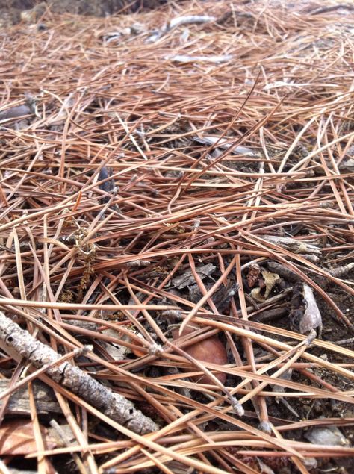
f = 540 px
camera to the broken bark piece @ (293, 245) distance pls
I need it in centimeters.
33.8 cm
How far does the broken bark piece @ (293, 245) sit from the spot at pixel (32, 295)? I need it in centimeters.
16.0 cm
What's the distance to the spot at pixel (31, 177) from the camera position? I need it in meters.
0.404 m
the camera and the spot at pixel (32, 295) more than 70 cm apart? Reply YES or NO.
NO
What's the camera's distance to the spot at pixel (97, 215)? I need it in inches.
14.0 in
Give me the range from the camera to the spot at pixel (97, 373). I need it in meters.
0.274 m
